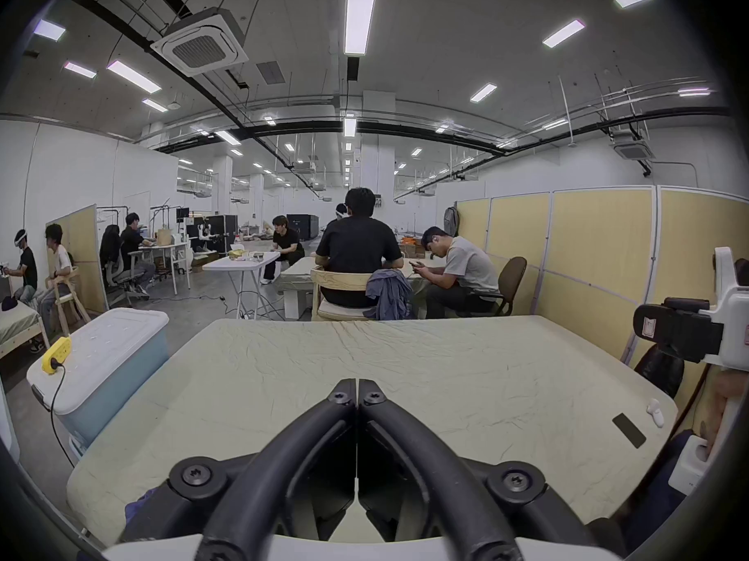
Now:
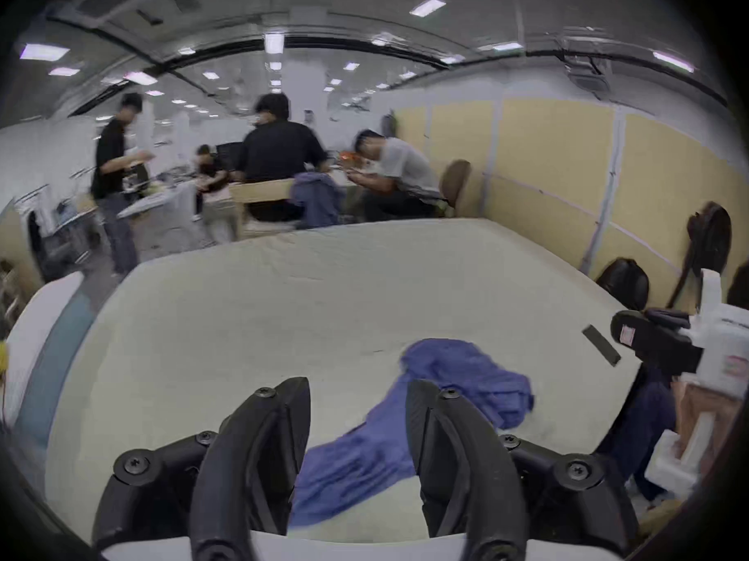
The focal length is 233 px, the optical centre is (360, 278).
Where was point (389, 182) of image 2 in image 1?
[452, 279]
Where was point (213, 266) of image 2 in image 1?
[295, 341]
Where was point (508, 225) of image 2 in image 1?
[560, 320]
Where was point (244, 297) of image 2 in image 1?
[325, 375]
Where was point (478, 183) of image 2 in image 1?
[533, 278]
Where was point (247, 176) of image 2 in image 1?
[327, 264]
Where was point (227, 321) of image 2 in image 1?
[310, 394]
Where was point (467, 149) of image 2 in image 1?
[525, 246]
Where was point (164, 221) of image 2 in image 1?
[239, 282]
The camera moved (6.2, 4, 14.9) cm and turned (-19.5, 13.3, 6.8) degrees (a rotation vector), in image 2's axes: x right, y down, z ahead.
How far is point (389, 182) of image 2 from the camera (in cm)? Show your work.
Same point in image 1: (452, 279)
Lens distortion: small
Corrected for the turn = (452, 279) rotated by (19.5, -13.3, -6.8) degrees = (392, 191)
Parallax in y = 191 - 182 = 9 px, too small to triangulate
Depth ≈ 146.1 cm
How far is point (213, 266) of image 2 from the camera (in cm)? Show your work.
Same point in image 1: (295, 341)
Lens distortion: too large to triangulate
Depth ≈ 74.6 cm
